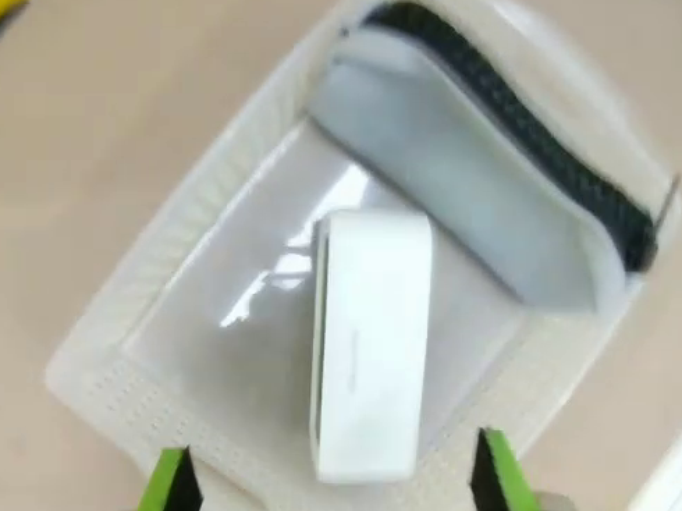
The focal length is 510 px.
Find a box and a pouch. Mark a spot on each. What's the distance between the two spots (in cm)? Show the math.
Box: at (370, 343), depth ≈ 24.1 cm
Pouch: at (461, 197), depth ≈ 25.2 cm
Difference across the image ≈ 9.1 cm
Depth difference = 25.2 - 24.1 = 1.1 cm
Total distance = √(difference across the image² + depth difference²) = √(9.1² + 1.1²) = 9.2 cm
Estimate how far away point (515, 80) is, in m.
0.291
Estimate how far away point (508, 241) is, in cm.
25.4
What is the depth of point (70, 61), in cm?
27.9
